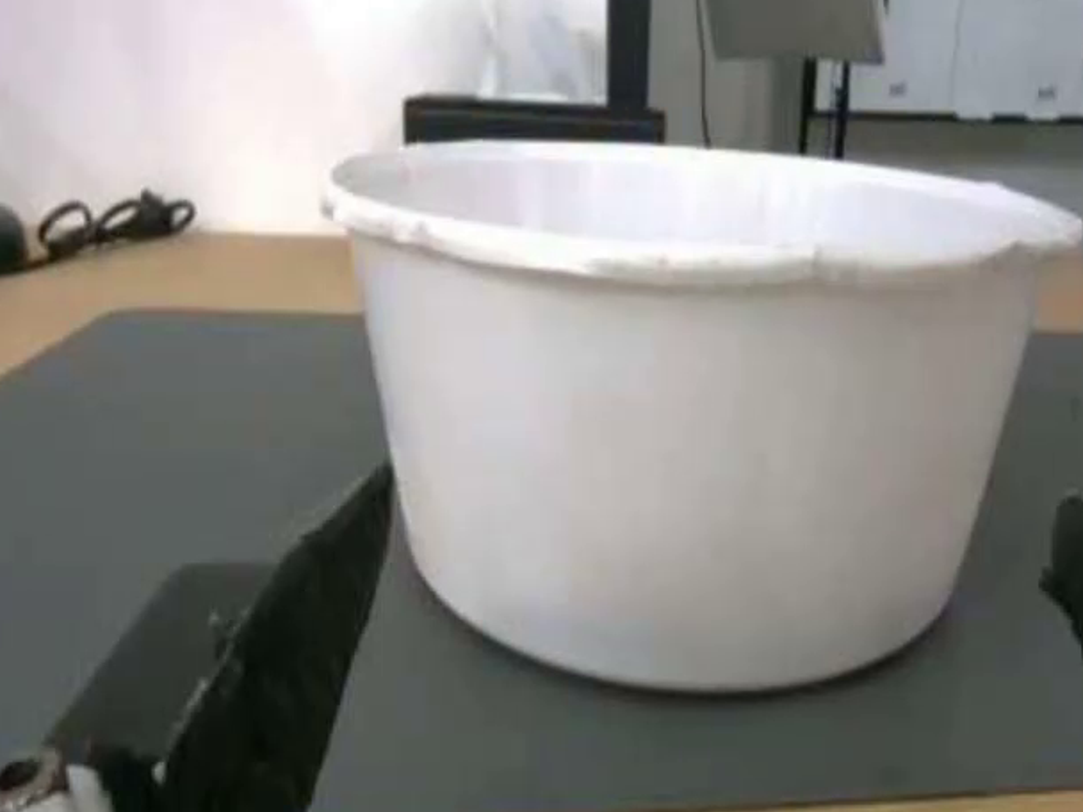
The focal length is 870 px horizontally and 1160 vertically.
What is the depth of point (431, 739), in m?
0.225
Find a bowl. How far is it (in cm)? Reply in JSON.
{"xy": [699, 415], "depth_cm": 21.3}
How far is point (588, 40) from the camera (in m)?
0.710
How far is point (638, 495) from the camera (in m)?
0.222
